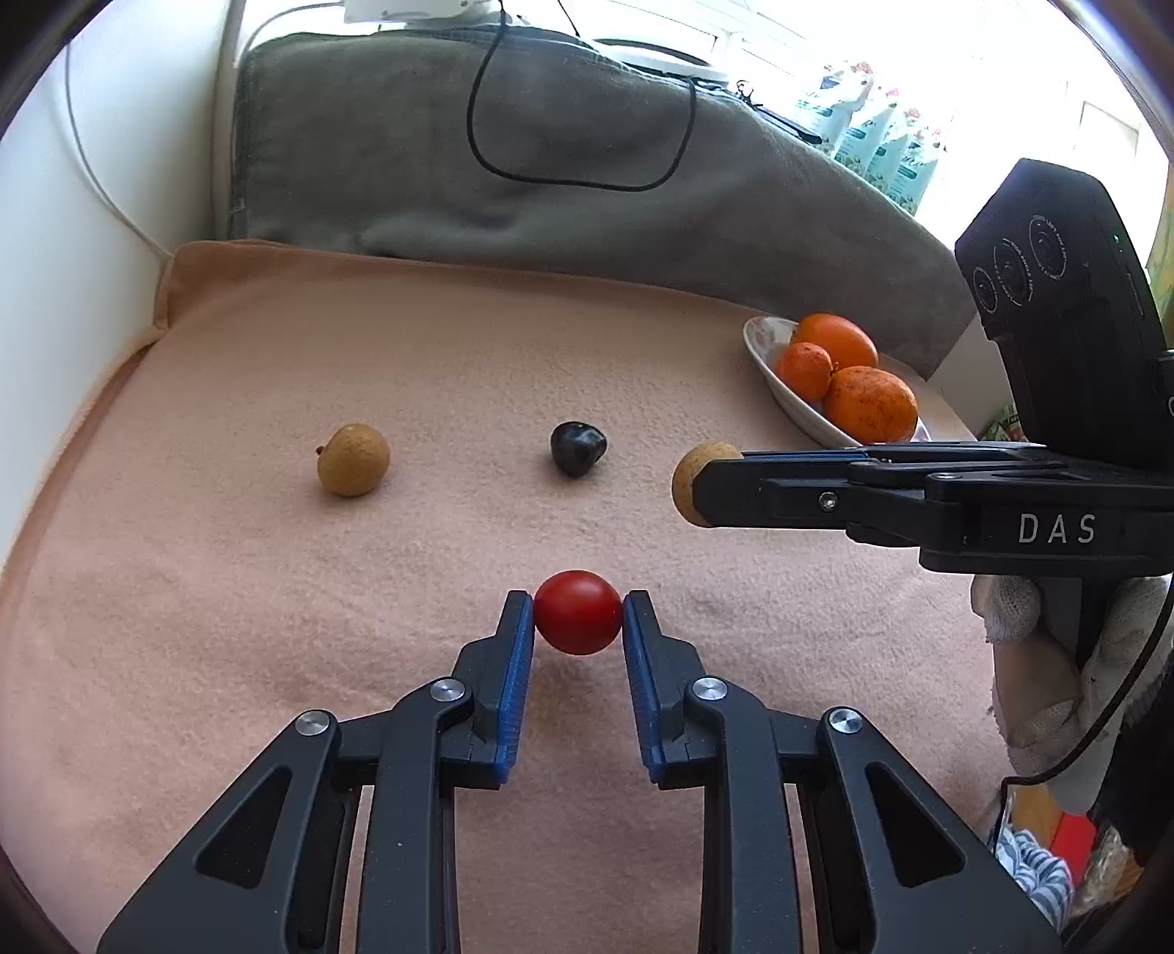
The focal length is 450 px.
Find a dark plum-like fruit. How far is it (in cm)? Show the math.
Position in the image: (578, 448)
Endpoints: (556, 469), (592, 426)
Size in pixels = sqrt((592 - 556)^2 + (469 - 426)^2) = 56 px
Actual size: about 2.5 cm
Distance from the camera = focal length * actual size / size in pixels = 450 * 2.5 / 56 = 20.1 cm
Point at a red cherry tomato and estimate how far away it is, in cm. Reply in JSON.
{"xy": [577, 612], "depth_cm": 11.7}
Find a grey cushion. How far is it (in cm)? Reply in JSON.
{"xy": [587, 198], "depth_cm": 27.8}
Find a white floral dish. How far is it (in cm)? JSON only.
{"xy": [793, 403], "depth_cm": 25.9}
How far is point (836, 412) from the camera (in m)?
0.257
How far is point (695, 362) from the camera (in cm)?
30.2
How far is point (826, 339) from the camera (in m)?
0.293
